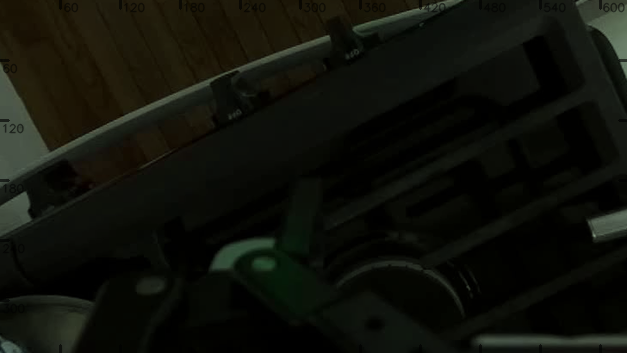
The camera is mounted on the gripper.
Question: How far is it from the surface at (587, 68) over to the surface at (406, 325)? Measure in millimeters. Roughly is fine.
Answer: 320 mm

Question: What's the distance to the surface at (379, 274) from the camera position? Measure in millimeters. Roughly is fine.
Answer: 444 mm

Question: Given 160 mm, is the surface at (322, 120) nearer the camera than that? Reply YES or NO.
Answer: NO

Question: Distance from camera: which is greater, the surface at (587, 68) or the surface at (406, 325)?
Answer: the surface at (587, 68)

